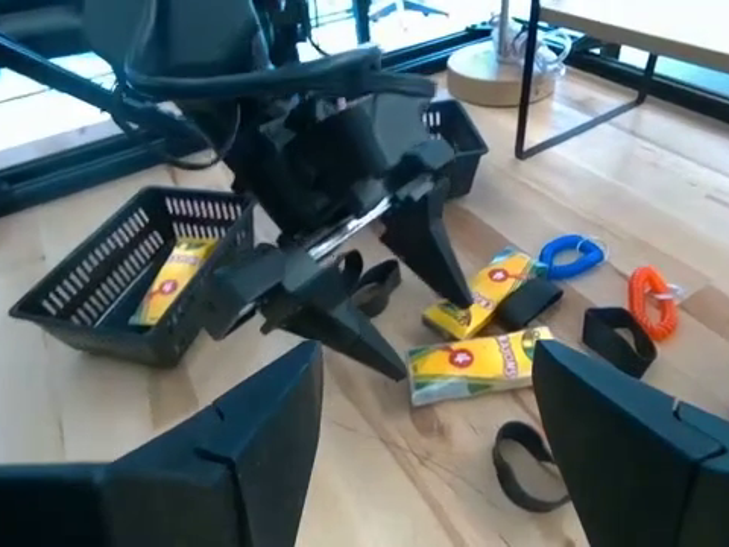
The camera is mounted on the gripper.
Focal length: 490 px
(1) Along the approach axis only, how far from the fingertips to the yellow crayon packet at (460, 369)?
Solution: 16.6 centimetres
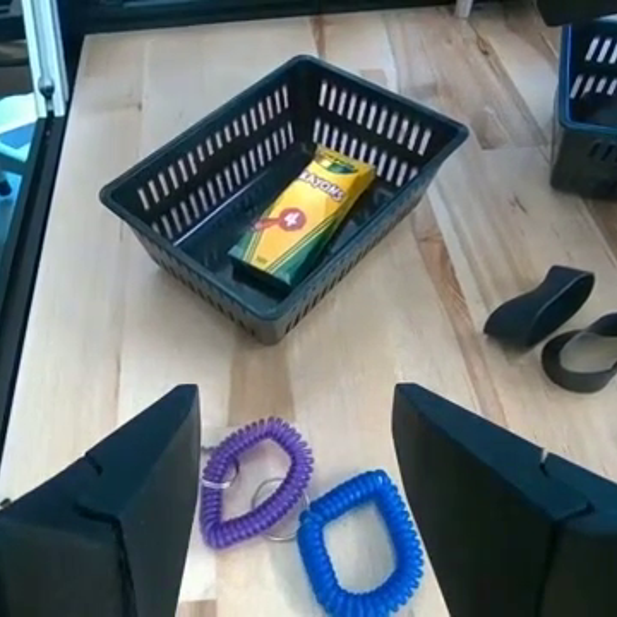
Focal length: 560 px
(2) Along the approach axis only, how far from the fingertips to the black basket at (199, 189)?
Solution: 21.3 centimetres
